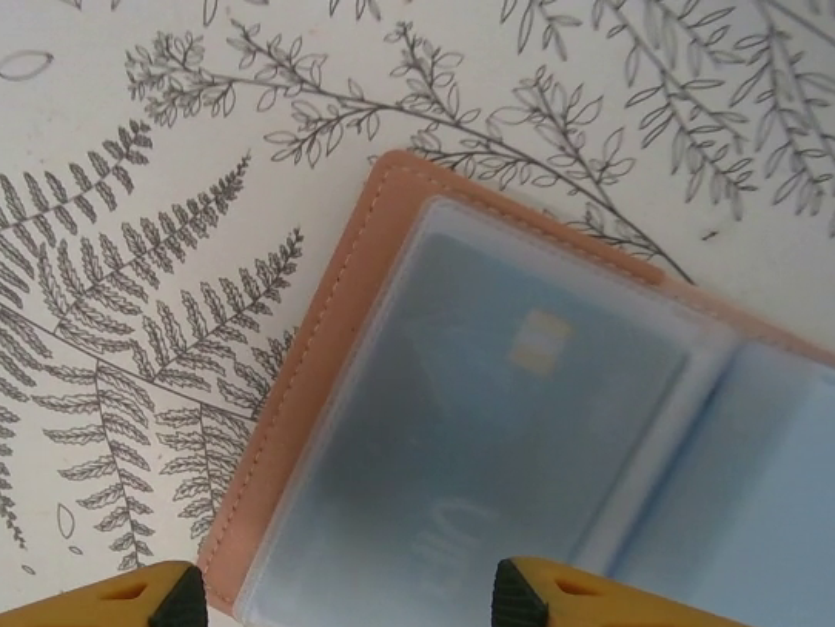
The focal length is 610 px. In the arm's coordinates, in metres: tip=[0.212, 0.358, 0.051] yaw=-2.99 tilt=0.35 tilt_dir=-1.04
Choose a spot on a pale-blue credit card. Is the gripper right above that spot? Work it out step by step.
Pale-blue credit card: at (469, 432)
Going straight down, the gripper lands at: (369, 520)
Error right in the picture ≈ 0.020 m
Error up in the picture ≈ 0.018 m
Picture right, in the arm's axes = (cos(yaw), sin(yaw)) = (cos(-2.99), sin(-2.99)) = (-0.989, -0.151)
Picture up, in the arm's axes = (-sin(yaw), cos(yaw)) = (0.151, -0.989)
Move = error right × picture right + error up × picture up = 0.020 × (-0.989, -0.151) + 0.018 × (0.151, -0.989) = (-0.017, -0.021) m
Goal = tip + move = (0.212, 0.358) + (-0.017, -0.021) = (0.195, 0.337) m
Length of the move = √((-0.017)² + (-0.021)²) = 0.027 m
Lined up (within 0.02 m)? 0.027 ≥ 0.02, so no
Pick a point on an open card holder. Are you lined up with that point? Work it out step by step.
Open card holder: at (308, 385)
Going straight down, the gripper lands at: (369, 520)
Error right in the picture ≈ -0.012 m
Error up in the picture ≈ 0.027 m
Picture right, in the arm's axes = (cos(yaw), sin(yaw)) = (cos(-2.99), sin(-2.99)) = (-0.989, -0.151)
Picture up, in the arm's axes = (-sin(yaw), cos(yaw)) = (0.151, -0.989)
Move = error right × picture right + error up × picture up = -0.012 × (-0.989, -0.151) + 0.027 × (0.151, -0.989) = (0.016, -0.025) m
Goal = tip + move = (0.212, 0.358) + (0.016, -0.025) = (0.228, 0.333) m
Length of the move = √(0.016² + (-0.025)²) = 0.030 m
Lined up (within 0.02 m)? 0.030 ≥ 0.02, so no
